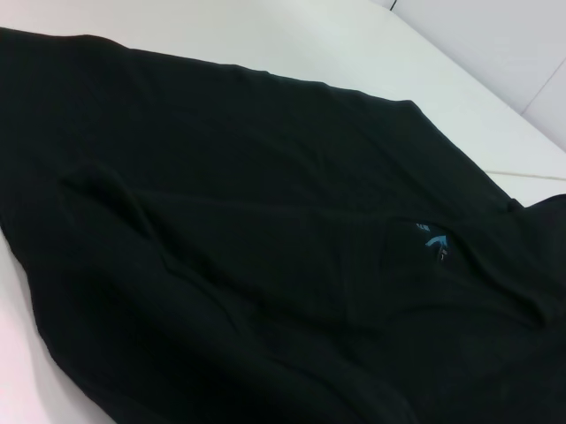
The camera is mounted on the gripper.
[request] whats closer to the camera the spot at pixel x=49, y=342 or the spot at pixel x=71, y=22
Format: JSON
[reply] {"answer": "spot at pixel x=49, y=342"}
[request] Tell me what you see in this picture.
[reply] A rumpled piece of very dark cloth with a small blue mark on it is spread over a pale surface.
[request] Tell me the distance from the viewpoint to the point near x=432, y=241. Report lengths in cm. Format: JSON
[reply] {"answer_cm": 43.0}
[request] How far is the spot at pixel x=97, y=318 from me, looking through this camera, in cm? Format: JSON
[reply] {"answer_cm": 23.0}
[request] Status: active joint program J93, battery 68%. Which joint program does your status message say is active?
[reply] Program J93.
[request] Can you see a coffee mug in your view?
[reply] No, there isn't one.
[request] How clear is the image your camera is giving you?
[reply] The image is somewhat soft, and the dark areas show little detail.
